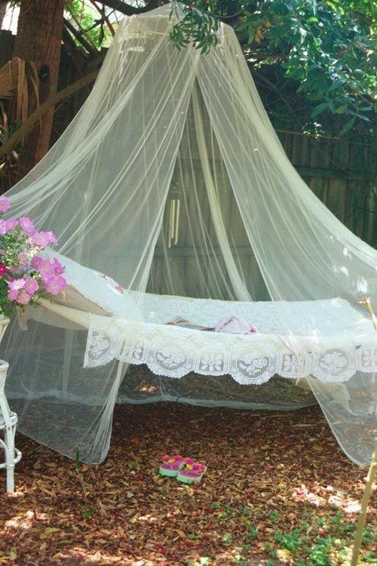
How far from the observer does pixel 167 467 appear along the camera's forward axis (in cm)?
317

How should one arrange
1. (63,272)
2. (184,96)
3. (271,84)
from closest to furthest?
(63,272) → (184,96) → (271,84)

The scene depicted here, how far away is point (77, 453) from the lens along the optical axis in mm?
3137

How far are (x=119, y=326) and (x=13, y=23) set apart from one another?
281 cm

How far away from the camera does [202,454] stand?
3432 mm

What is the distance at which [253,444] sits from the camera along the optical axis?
3.60 m

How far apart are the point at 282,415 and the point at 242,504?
3.77 ft

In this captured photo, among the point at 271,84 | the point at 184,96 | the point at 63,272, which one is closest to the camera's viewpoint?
the point at 63,272

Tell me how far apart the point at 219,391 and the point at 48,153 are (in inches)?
63.8

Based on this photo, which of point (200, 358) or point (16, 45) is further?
point (16, 45)

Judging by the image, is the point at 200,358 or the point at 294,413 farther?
the point at 294,413

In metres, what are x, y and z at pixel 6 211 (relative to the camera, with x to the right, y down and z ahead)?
(-0.84, -0.33, 3.33)

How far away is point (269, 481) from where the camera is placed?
3.15m

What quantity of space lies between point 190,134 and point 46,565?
2532 millimetres

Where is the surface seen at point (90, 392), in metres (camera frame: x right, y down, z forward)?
(-0.45, 0.50, 3.26)

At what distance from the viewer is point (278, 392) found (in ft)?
13.8

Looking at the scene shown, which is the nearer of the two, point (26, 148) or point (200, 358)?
point (200, 358)

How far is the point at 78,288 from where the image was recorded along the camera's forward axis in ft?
10.5

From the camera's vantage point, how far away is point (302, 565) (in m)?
2.39

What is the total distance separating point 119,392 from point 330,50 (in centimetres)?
206

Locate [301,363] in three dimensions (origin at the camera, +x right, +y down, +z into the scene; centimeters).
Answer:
(51, 36, 323)

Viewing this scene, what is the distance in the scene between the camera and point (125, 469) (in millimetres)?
3188

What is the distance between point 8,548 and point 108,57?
2345mm
